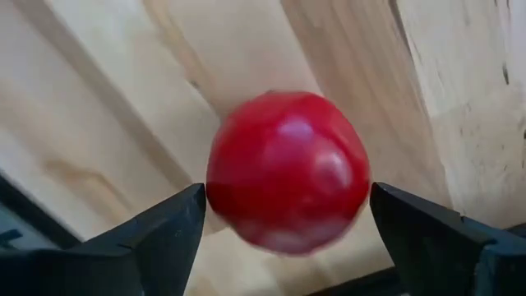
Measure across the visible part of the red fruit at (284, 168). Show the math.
Physical size ≈ 6.1 cm
Edges: (220, 129), (356, 213)
Apparent size = √((356 − 220)² + (213 − 129)²) = 160 px
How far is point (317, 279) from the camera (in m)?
0.198
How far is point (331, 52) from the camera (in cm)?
12.3
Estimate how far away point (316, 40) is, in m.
0.121
